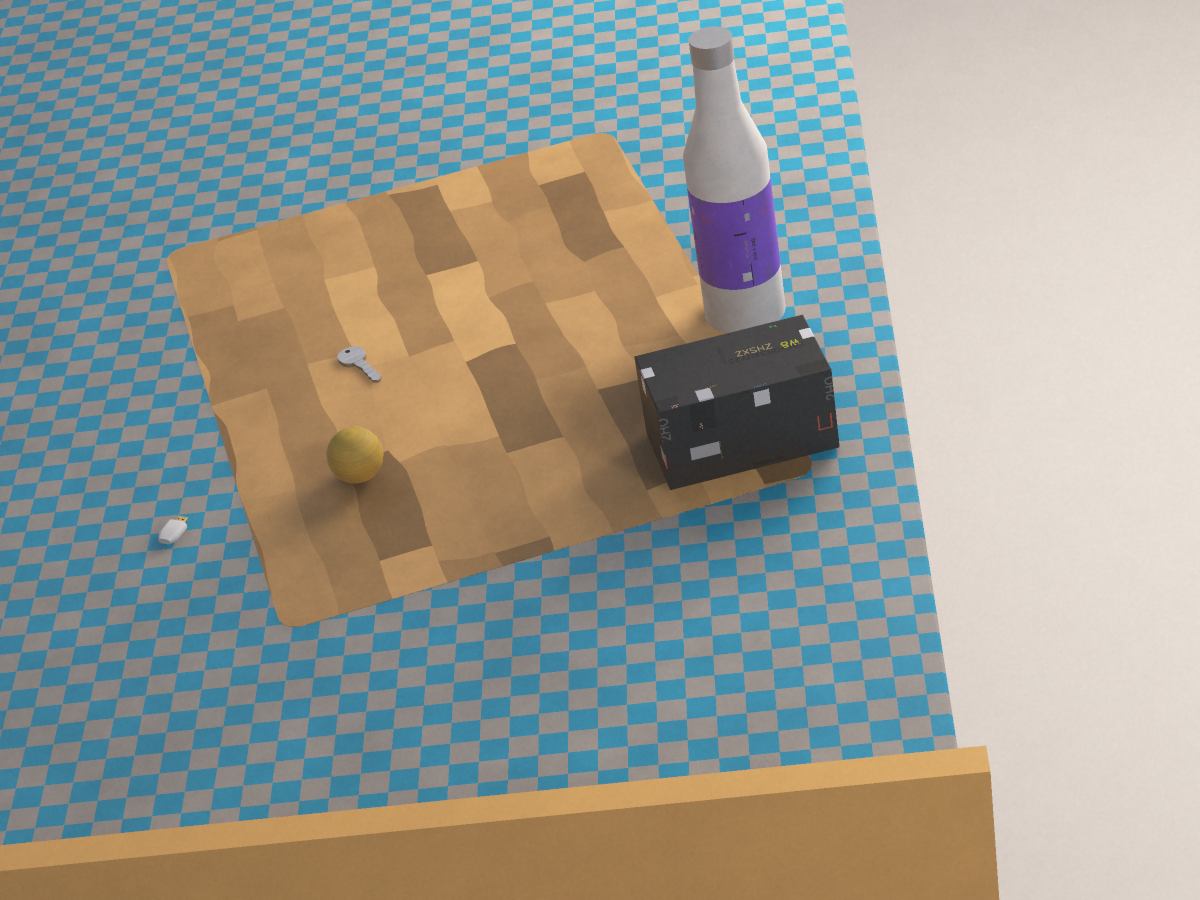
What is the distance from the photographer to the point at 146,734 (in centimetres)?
172.8

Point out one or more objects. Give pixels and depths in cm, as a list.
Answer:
- bottle (730,195): 190.5 cm
- plug (173,530): 187.8 cm

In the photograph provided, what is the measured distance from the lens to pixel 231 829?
1504 mm

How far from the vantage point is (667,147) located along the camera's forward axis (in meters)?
2.20

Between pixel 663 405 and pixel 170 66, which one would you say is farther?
pixel 170 66

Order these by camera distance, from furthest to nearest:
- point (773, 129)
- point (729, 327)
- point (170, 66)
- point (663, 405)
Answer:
point (170, 66) → point (773, 129) → point (729, 327) → point (663, 405)

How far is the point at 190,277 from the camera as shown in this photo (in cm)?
214.1

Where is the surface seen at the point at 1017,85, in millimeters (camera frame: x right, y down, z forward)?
(538, -470, 3492)

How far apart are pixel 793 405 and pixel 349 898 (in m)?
0.50

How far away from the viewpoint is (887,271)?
3.21 metres

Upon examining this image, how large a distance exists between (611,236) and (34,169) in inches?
21.13

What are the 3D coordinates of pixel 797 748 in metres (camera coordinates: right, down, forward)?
(0.119, 0.181, 1.638)

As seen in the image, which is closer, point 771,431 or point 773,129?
point 771,431

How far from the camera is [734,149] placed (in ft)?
6.20

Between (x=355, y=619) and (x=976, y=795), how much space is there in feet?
1.61

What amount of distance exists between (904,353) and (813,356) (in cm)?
126.2

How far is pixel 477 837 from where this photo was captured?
148.8cm

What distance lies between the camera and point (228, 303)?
2.10 m
